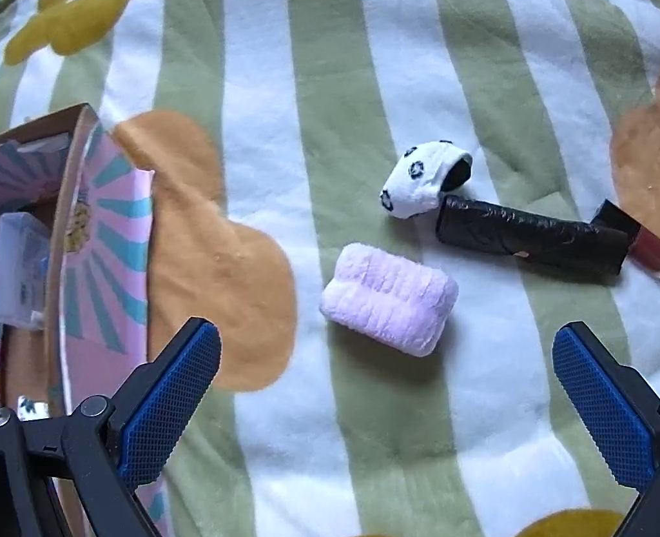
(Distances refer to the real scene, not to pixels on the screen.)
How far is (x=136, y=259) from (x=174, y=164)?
7.9 centimetres

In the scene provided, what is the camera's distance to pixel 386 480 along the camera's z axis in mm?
223

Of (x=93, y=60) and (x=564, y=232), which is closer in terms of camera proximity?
(x=564, y=232)

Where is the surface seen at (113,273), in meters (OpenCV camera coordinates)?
(-0.144, 0.007, 0.234)

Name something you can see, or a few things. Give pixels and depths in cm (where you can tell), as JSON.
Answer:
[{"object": "lip gloss", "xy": [643, 239], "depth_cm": 22.2}, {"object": "cardboard box", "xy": [66, 229]}, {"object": "black wrapped roll", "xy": [530, 239], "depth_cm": 22.4}, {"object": "panda sock", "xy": [425, 179], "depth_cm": 22.0}, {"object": "clear plastic case", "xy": [18, 271]}, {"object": "pink rolled towel", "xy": [390, 298], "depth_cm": 20.5}]

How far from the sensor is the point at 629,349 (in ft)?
0.720

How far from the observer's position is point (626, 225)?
0.226 metres

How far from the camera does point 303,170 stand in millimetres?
263

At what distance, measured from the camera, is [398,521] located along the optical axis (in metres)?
0.205

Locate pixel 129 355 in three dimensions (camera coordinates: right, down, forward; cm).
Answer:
(-13.2, 5.9, 23.2)

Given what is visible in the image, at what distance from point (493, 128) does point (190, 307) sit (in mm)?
246

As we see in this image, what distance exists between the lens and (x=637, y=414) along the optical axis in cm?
5.9

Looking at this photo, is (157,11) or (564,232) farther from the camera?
(157,11)

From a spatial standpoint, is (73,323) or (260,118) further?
(260,118)

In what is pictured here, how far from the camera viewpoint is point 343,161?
0.847ft

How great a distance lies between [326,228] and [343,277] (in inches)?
2.01

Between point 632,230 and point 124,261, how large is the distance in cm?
36.1

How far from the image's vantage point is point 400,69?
0.827 feet
